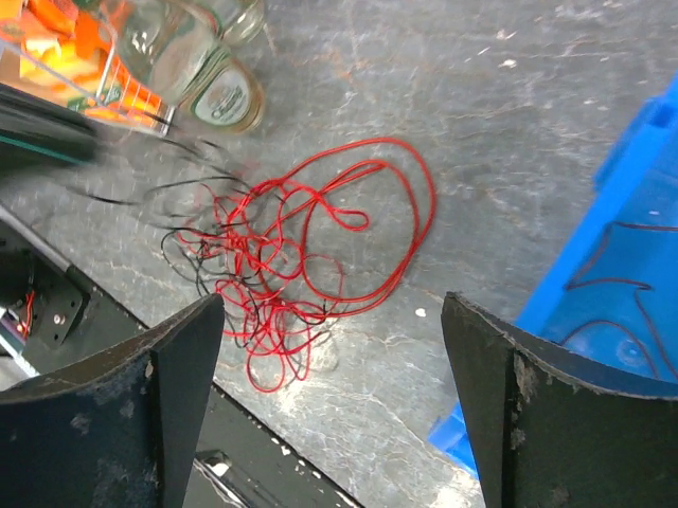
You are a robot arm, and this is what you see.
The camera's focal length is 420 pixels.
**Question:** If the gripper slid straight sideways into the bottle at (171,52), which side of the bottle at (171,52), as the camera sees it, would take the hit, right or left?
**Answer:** Right

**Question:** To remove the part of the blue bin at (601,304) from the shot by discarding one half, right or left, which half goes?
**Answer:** Right

